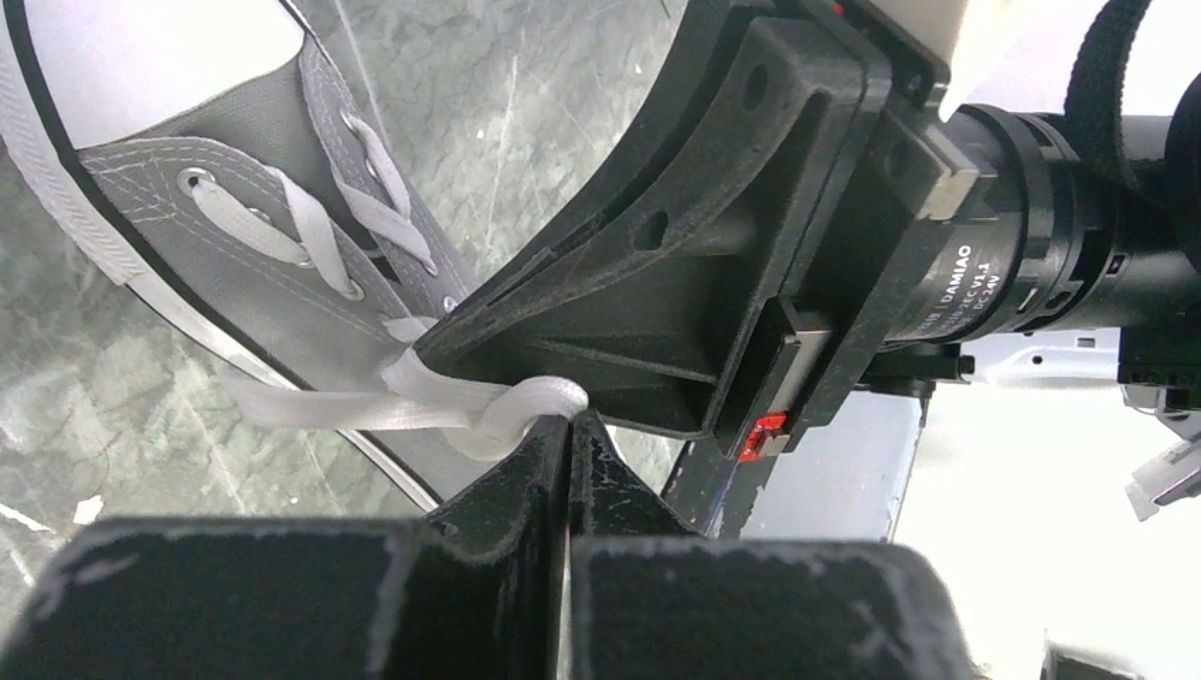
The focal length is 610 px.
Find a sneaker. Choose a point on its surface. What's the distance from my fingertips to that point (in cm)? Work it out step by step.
Where the fingertips would meet: pixel (573, 415), depth: about 14.9 cm
Sneaker: pixel (197, 152), depth: about 15.6 cm
Ahead = object depth - fingertip depth = 15.6 - 14.9 = 0.7 cm
Right of the fingertips: about -9.7 cm
Down from the fingertips: about -6.7 cm
Straight-line distance = sqrt(ahead^2 + right^2 + down^2) = sqrt(0.7^2 + (-9.7)^2 + (-6.7)^2) = 11.8 cm
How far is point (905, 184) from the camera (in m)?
0.096
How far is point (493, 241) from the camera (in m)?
0.289
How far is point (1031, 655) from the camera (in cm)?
199.2
